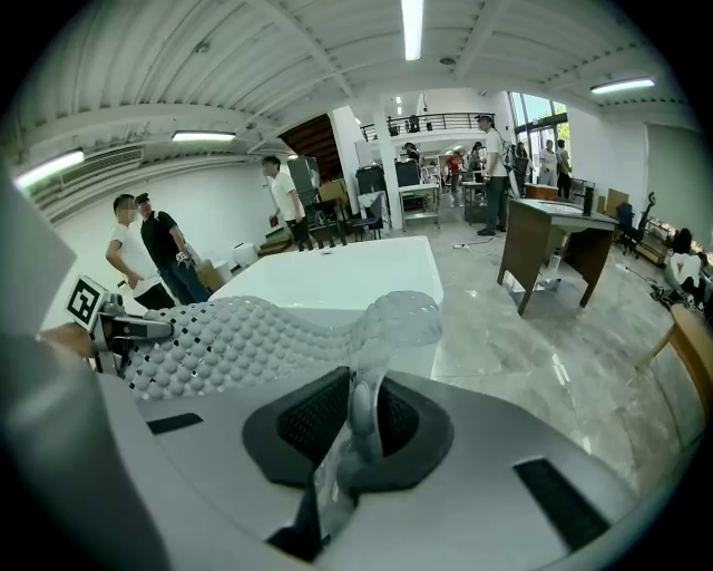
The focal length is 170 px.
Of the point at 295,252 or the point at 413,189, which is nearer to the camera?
the point at 295,252

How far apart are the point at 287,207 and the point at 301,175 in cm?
188.5

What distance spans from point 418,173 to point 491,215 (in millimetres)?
1579

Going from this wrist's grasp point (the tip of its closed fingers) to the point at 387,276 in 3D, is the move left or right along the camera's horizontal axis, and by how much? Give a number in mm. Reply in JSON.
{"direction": "right", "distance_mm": 158}

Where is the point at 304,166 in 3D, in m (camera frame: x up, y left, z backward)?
(2.484, 1.090, -3.150)

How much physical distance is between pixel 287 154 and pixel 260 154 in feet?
3.02

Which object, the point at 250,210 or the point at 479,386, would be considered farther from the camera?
the point at 250,210

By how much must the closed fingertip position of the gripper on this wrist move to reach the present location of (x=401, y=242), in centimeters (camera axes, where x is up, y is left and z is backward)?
(30.8, -31.4, -96.1)

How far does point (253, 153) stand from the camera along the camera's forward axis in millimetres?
3184

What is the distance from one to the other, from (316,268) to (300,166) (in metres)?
3.32

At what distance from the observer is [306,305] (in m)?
0.67

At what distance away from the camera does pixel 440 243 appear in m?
2.27

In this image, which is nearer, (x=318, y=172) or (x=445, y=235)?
(x=445, y=235)

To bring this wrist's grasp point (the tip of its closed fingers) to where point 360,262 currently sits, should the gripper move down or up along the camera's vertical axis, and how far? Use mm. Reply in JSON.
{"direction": "up", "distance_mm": 161}

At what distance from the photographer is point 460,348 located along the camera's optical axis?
89.7 cm

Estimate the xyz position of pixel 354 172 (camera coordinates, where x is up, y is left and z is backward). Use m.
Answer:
(2.539, 0.004, -3.513)

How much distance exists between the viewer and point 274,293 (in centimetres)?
118.9

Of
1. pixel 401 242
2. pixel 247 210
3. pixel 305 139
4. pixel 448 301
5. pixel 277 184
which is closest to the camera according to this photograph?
pixel 401 242

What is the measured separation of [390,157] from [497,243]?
7.460ft

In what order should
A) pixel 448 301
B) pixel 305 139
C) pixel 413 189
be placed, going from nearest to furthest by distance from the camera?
pixel 448 301 → pixel 413 189 → pixel 305 139

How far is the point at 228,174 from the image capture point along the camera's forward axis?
3.05m

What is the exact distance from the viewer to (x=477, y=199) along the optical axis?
249.3cm

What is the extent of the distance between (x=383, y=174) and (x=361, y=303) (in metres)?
3.28

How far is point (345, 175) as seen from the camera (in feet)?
10.38

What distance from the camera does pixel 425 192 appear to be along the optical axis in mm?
2740

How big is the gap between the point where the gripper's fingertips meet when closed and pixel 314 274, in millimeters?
1024

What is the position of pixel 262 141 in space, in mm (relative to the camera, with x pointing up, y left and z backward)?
(3134, 2070, -2812)
